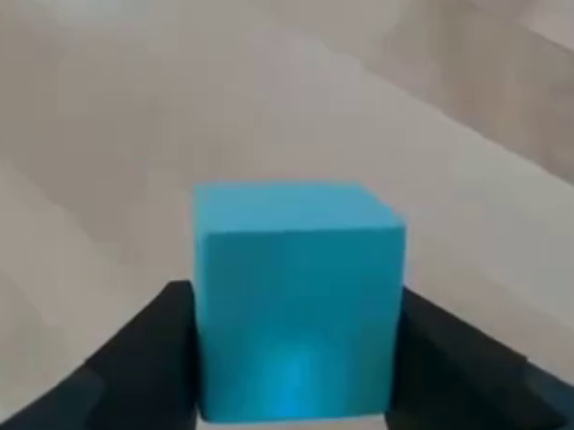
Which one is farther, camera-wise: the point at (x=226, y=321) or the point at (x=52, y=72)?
The point at (x=52, y=72), by depth.
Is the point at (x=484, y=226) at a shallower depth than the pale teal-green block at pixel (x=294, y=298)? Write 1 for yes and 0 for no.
0
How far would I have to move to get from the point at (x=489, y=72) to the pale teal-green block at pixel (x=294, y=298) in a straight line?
Looks like 20.9 centimeters.
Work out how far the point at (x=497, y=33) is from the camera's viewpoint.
26.7 centimeters from the camera.
